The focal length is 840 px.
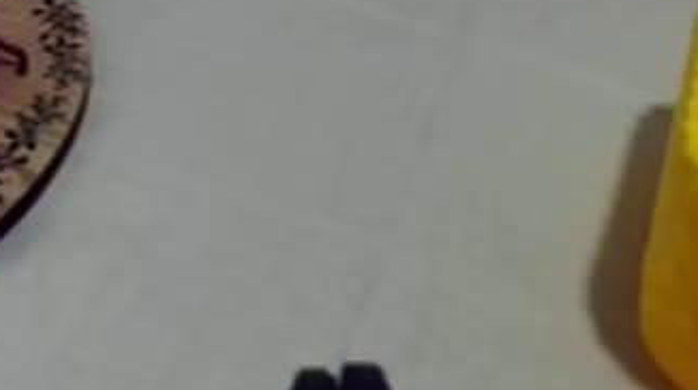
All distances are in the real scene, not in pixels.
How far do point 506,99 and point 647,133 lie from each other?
0.267 ft

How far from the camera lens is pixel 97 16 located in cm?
41.7

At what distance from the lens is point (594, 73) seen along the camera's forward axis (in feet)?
1.506

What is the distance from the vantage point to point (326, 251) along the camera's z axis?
33.6 cm

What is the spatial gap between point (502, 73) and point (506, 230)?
113mm

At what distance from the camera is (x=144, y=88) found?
383 millimetres

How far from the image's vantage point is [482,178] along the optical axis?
0.382 m

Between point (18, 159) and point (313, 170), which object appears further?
point (313, 170)

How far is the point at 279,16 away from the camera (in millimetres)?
442

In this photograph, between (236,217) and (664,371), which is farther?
(236,217)

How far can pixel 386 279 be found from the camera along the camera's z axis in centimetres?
33.2

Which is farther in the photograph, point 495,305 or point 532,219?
point 532,219

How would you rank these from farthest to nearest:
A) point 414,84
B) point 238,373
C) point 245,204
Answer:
1. point 414,84
2. point 245,204
3. point 238,373

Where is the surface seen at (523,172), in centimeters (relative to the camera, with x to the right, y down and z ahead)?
(8.3, -1.1, 39.0)

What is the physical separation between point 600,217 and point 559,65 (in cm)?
11.5

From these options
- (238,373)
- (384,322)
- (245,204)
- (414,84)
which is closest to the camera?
(238,373)

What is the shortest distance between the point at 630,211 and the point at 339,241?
0.479ft

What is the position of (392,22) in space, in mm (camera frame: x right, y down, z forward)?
(24, -96, 456)

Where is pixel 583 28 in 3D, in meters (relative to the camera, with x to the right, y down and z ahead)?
(0.143, -0.102, 0.489)

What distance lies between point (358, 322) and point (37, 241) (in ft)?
0.427

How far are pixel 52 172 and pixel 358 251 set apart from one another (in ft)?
0.438

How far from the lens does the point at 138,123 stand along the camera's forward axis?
0.367 metres

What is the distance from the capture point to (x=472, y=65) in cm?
44.3
